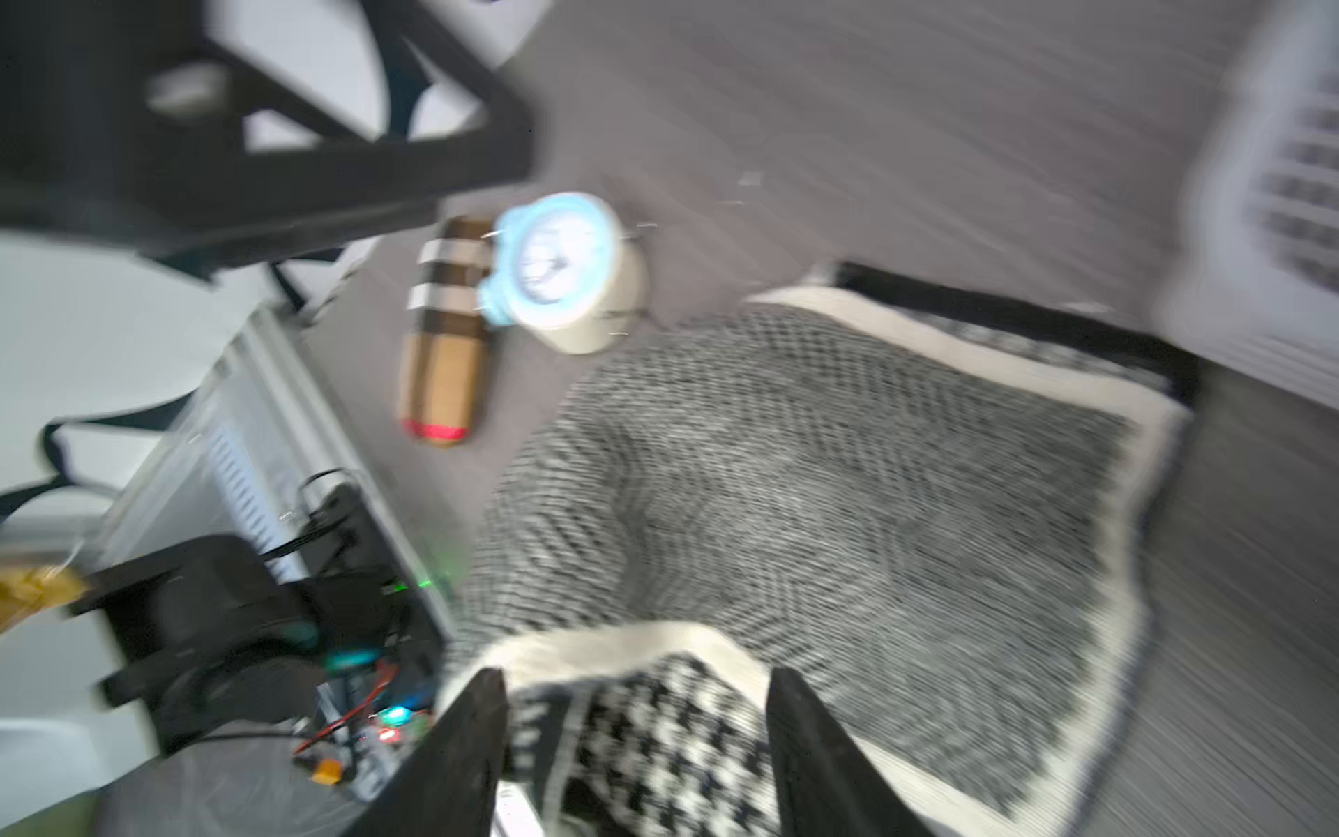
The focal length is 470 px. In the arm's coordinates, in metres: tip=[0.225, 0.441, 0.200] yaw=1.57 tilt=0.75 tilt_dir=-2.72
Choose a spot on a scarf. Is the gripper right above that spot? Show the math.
Scarf: pixel (833, 464)
Spot straight below the gripper: (766, 590)
Offset right in the picture ≈ 0.036 m
Offset up in the picture ≈ 0.061 m
Picture right, in the arm's axes = (cos(yaw), sin(yaw)) = (cos(1.57), sin(1.57)) = (0.001, 1.000)
Picture up, in the arm's axes = (-sin(yaw), cos(yaw)) = (-1.000, 0.001)
Move = offset right × picture right + offset up × picture up = 0.036 × (0.001, 1.000) + 0.061 × (-1.000, 0.001) = (-0.061, 0.036) m
Goal = tip + move = (0.225, 0.441) + (-0.061, 0.036) = (0.164, 0.477) m
Distance to move = √((-0.061)² + 0.036²) = 0.071 m
Lined up (within 0.02 m)? 0.071 ≥ 0.02, so no
